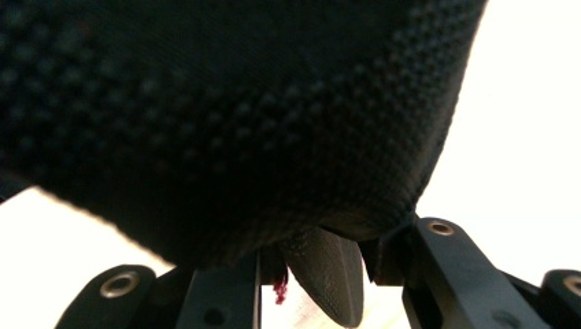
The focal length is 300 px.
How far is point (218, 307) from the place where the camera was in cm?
5.4

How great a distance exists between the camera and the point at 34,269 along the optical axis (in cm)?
23.1

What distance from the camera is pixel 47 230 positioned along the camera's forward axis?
26.3cm

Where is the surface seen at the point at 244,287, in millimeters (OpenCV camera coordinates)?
(-9, 24, 59)

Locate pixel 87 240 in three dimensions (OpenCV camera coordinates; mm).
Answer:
(-182, 68, 264)

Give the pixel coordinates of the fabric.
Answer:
(226, 117)

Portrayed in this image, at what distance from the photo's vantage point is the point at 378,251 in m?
0.078

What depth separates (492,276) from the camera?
0.061m

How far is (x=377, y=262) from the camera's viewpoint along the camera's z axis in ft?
0.263

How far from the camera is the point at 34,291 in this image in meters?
0.217

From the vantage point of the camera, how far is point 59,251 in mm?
249
